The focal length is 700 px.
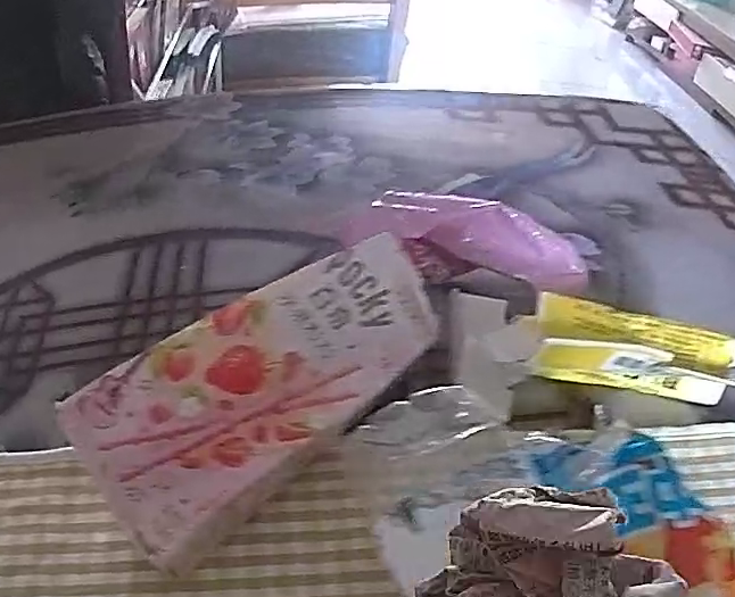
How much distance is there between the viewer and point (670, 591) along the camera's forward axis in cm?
11.3

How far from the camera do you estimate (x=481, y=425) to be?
23.4 centimetres

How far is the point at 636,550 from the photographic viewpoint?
0.199 metres

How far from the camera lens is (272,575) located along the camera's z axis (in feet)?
0.831

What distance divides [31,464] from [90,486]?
36 millimetres

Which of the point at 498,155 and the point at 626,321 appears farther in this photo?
the point at 498,155

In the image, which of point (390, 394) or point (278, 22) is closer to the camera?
point (390, 394)

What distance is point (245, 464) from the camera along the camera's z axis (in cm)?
26.7

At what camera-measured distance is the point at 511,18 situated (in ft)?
11.921

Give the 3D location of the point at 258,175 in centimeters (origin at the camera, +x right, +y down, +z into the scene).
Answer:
(-8.0, -9.1, 50.2)

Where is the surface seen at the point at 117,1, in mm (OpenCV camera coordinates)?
(-320, -388, 791)

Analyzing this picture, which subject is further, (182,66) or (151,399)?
(182,66)

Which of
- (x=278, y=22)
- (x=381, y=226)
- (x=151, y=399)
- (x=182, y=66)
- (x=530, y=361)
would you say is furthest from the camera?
(x=278, y=22)

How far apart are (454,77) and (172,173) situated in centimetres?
246.2

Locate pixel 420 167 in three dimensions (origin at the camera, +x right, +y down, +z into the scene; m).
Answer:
(0.036, -0.098, 0.519)

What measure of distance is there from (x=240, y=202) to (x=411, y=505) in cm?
30.4

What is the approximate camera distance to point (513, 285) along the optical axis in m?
0.370

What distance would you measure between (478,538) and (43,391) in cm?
27.9

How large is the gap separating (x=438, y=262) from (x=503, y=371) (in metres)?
0.079

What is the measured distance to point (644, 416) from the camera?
32.8cm

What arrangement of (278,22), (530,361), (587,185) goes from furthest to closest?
(278,22)
(587,185)
(530,361)

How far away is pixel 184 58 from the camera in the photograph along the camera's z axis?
138.7 cm

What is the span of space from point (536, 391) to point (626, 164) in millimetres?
306
